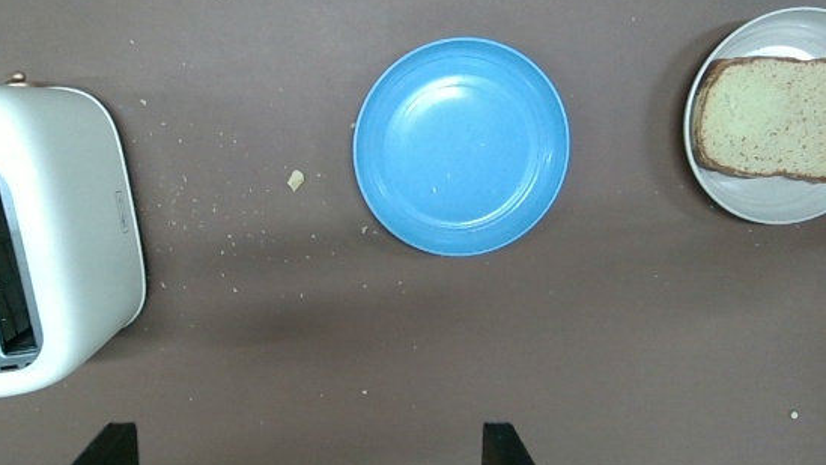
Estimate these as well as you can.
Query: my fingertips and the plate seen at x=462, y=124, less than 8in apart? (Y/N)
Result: N.
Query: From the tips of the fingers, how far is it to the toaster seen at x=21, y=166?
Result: Something like 321mm.
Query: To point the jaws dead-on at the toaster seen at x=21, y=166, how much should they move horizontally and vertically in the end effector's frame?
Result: Shift 210mm to the left and 74mm up.
